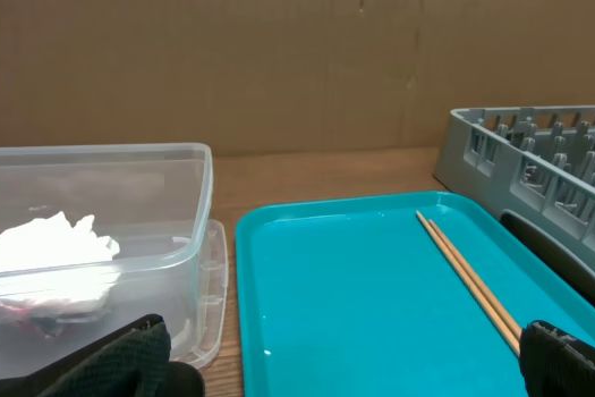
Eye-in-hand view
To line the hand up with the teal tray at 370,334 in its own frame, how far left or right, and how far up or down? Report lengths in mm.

20 to the right; 158 down

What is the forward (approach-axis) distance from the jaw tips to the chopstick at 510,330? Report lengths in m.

0.163

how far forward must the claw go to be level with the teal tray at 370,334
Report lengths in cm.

15.6

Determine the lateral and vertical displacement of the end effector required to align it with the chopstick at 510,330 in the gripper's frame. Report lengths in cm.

14.0 to the right; 16.1 down

